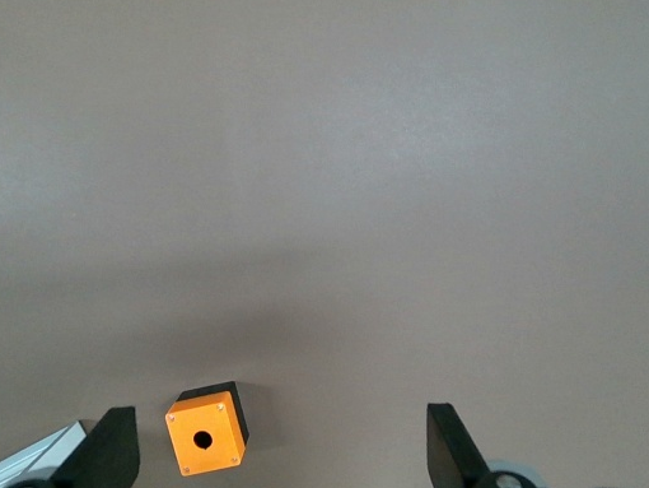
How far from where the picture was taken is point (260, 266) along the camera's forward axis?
0.603 m

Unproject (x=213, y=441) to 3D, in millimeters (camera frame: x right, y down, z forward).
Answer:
(-128, 227, 566)

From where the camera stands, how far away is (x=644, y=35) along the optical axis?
558 mm

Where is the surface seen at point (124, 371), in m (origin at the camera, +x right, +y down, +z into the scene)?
(-0.255, 0.162, 0.623)

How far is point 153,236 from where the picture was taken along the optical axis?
0.600 metres

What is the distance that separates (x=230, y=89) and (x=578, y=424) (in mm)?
593

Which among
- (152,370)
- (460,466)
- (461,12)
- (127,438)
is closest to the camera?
(460,466)

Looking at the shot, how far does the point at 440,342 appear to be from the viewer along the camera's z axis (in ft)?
2.006

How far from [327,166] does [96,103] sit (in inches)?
11.36

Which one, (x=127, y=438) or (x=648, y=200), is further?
(x=648, y=200)

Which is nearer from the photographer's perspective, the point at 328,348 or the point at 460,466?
the point at 460,466

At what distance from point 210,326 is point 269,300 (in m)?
0.082

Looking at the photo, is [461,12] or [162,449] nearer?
[461,12]

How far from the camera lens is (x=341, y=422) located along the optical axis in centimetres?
62.8

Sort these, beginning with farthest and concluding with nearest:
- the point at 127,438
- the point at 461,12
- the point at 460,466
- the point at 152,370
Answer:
the point at 152,370
the point at 461,12
the point at 127,438
the point at 460,466

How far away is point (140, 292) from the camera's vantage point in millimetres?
609

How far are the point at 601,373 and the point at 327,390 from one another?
33.8cm

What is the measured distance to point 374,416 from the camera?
626mm

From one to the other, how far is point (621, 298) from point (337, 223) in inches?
13.99

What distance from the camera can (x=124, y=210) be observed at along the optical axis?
597 mm

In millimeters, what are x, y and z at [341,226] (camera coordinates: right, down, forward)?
(20, -22, 594)

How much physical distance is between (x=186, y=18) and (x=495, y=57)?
36.3cm

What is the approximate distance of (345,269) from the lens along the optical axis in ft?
1.973
